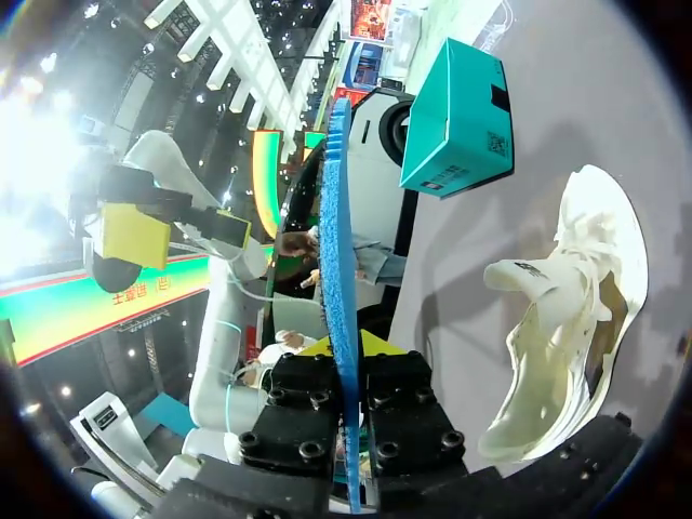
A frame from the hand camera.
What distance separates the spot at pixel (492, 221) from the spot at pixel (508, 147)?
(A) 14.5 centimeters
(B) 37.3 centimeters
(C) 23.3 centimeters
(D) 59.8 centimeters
A
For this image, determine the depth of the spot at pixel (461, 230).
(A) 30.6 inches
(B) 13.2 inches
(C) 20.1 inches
C
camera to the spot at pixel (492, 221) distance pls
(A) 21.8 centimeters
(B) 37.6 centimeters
B
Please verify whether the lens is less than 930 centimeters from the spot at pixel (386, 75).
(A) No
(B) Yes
B
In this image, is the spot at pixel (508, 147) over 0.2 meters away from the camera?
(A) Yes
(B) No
A
